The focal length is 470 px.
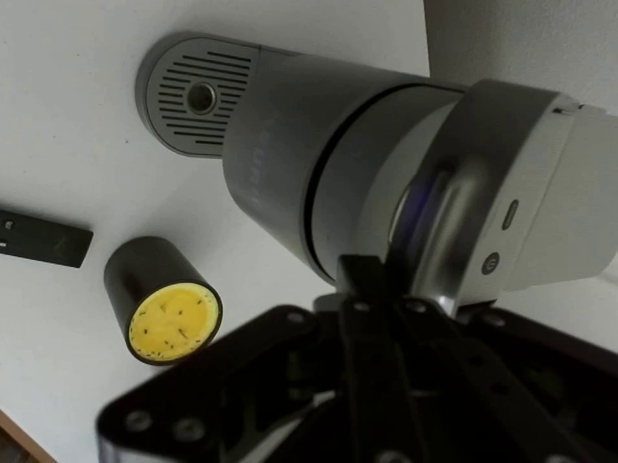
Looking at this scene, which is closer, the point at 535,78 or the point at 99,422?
the point at 99,422

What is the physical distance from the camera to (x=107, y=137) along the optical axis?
419 millimetres

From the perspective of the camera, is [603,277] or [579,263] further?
[603,277]

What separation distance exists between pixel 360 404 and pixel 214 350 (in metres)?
0.038

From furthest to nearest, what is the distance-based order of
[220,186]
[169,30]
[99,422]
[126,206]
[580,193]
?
1. [220,186]
2. [126,206]
3. [169,30]
4. [580,193]
5. [99,422]

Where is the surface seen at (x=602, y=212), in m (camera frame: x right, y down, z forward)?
(0.193, -0.013, 0.325)

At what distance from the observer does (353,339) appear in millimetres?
105

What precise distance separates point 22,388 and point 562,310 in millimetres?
868

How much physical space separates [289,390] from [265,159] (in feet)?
0.562

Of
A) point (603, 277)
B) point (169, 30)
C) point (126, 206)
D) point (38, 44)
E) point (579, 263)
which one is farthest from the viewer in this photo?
point (603, 277)

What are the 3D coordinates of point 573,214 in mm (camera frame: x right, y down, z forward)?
(162, -11, 303)

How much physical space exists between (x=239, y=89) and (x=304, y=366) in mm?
373

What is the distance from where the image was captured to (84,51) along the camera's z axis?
0.382m

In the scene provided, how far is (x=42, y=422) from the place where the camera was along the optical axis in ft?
1.639

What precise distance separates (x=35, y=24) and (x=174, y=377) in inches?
14.65

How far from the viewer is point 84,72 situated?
1.273ft

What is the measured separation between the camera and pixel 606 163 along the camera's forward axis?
0.301m

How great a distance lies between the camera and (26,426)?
493 mm

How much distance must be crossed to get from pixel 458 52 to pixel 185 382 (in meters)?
0.847

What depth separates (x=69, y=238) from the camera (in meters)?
0.423

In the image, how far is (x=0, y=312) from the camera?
42.7 cm

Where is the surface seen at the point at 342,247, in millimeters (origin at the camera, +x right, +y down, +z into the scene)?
(16, 8, 227)

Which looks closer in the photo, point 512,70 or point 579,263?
point 579,263
